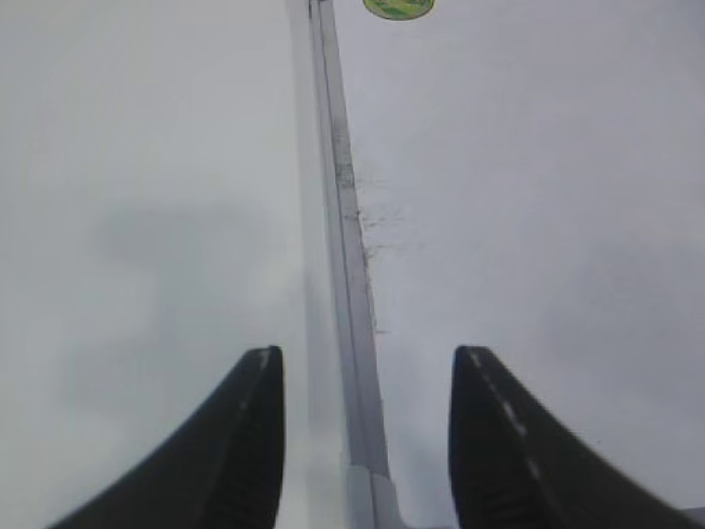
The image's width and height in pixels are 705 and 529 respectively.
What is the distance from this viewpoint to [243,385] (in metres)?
0.101

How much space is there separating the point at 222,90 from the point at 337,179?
113mm

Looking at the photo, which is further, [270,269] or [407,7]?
[407,7]

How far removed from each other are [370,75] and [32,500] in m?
0.315

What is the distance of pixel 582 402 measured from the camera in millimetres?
324

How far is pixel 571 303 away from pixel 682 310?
55mm

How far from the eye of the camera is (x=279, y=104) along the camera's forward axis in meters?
0.444

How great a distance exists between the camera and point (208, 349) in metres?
0.341

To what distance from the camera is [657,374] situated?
1.091 feet

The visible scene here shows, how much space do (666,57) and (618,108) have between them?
0.070m

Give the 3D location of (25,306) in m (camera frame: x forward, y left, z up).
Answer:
(0.354, 0.167, -0.021)

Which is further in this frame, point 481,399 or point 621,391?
point 621,391

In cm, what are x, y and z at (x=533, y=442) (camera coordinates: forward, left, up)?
(8.7, -2.3, -2.2)

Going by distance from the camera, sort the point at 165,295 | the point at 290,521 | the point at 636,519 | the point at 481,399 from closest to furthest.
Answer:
the point at 636,519 → the point at 481,399 → the point at 290,521 → the point at 165,295

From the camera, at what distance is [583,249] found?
0.375 meters

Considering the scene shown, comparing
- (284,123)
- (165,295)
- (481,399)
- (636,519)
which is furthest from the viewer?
(284,123)

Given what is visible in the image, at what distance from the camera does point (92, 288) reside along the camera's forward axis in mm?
361

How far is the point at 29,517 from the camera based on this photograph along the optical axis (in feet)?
0.971

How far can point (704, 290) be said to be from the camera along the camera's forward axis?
0.361 metres

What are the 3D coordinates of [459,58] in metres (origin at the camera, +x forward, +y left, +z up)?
(0.469, -0.075, 0.144)

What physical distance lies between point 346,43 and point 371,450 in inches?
11.57

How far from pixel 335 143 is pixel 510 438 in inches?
13.74

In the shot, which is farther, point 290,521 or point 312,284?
point 312,284
